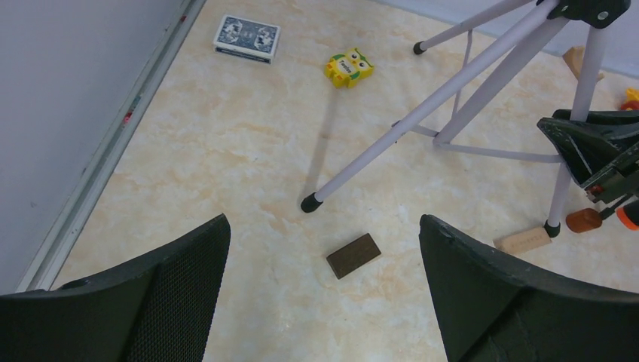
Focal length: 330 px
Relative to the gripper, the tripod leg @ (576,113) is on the right.
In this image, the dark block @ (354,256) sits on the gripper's right.
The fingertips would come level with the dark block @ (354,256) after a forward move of 10 cm.
